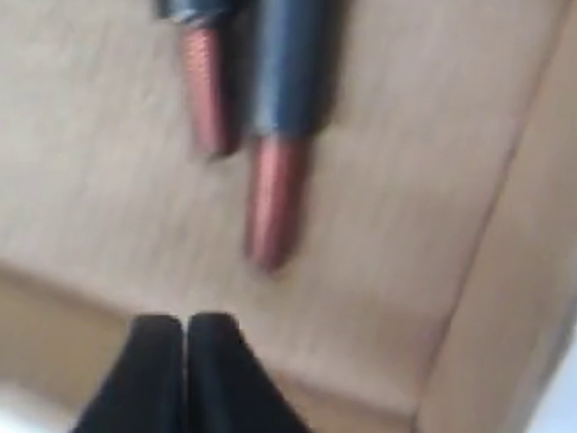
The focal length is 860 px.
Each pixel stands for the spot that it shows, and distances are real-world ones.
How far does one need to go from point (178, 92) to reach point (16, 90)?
0.039 meters

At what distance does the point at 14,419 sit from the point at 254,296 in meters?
0.058

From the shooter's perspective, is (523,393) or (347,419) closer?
(523,393)

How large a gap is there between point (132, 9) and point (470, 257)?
0.090m

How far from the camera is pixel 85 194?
0.641 feet

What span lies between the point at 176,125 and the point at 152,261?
3.2 cm

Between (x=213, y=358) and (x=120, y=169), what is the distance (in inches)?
3.96

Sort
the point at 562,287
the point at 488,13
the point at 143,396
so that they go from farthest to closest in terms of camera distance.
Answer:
the point at 488,13 > the point at 562,287 > the point at 143,396

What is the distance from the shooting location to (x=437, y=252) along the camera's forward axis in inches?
7.43

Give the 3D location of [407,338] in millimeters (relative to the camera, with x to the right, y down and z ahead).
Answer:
(25, 26, 192)

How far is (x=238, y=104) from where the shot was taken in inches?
7.11

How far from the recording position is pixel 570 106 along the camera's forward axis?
6.13 inches

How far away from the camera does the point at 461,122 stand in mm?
184

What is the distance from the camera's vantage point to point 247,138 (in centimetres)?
18.7

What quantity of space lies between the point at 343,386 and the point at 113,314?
0.178ft

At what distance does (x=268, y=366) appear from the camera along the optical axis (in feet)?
0.650

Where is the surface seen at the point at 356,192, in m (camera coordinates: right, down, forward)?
(0.014, -0.005, 0.189)

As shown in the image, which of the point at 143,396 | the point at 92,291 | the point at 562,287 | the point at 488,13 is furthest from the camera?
the point at 92,291

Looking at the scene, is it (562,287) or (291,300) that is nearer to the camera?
(562,287)

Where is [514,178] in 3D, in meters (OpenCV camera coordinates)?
(0.044, -0.008, 0.177)

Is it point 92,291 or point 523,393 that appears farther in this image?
point 92,291

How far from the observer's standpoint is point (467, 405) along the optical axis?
0.533 ft

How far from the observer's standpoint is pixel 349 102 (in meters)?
0.186
